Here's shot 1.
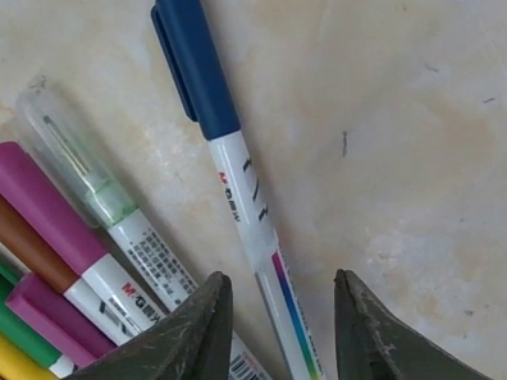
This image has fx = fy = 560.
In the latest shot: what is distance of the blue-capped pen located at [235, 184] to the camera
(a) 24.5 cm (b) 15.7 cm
(b)
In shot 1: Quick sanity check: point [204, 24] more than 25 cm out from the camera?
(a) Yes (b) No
(b)
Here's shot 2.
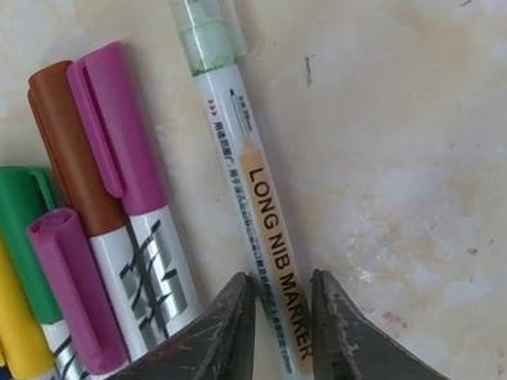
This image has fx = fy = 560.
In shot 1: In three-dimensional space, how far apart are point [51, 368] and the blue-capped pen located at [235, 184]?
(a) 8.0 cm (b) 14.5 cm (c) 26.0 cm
(a)
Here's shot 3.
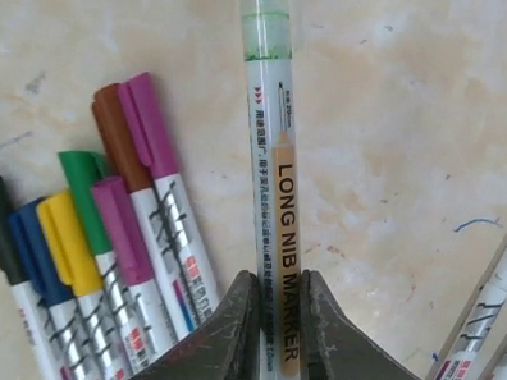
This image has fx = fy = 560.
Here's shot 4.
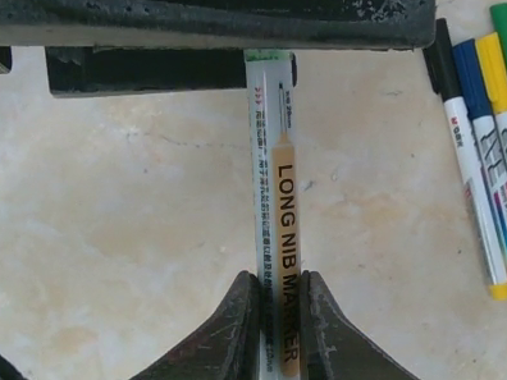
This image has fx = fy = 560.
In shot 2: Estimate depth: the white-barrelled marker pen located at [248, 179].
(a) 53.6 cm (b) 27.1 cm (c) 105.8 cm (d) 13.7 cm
(d)
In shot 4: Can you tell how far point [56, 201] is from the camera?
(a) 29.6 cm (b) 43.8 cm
(a)
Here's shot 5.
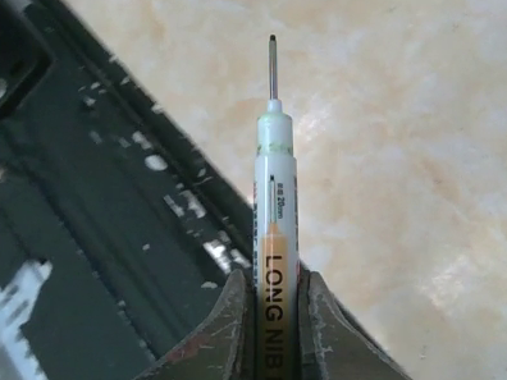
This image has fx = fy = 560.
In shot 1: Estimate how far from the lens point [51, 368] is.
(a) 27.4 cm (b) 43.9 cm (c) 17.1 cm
(c)
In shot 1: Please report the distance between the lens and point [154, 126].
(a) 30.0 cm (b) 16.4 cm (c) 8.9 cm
(b)
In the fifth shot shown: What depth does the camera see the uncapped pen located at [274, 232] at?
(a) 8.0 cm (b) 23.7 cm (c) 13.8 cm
(c)
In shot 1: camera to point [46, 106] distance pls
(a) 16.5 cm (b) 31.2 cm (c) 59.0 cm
(a)
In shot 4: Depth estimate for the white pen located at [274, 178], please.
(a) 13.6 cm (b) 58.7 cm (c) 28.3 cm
(a)
